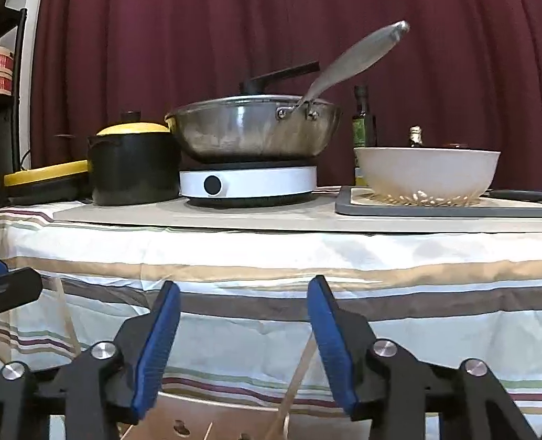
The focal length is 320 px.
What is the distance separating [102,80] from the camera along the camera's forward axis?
94.0 centimetres

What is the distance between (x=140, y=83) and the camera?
903 millimetres

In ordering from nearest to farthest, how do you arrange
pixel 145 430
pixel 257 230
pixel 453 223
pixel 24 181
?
pixel 145 430 < pixel 453 223 < pixel 257 230 < pixel 24 181

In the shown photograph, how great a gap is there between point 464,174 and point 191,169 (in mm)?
411

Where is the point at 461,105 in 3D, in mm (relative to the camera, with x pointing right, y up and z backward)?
(517, 298, -710)

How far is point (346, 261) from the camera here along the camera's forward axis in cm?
34.8

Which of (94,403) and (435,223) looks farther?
(435,223)

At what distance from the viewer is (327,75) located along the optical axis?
353mm

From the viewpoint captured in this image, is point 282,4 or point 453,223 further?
point 282,4

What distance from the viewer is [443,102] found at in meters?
0.725

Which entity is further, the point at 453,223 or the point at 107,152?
the point at 107,152

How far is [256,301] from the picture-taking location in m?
0.357

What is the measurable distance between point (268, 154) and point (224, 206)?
0.110 meters

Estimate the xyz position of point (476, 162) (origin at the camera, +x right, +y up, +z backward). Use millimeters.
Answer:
(268, 71, -349)

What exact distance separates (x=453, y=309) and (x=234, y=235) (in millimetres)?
292

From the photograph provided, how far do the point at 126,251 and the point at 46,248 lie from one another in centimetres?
18.4

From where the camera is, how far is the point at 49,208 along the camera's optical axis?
22.93 inches

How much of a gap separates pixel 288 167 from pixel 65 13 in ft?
3.683

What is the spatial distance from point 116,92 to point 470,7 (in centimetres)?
113.3

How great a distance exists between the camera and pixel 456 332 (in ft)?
0.999

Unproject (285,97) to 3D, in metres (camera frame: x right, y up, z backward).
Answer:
(0.023, 0.170, -0.423)

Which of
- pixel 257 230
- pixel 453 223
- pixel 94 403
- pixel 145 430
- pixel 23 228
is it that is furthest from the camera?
pixel 23 228

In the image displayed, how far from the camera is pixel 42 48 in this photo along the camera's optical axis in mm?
849
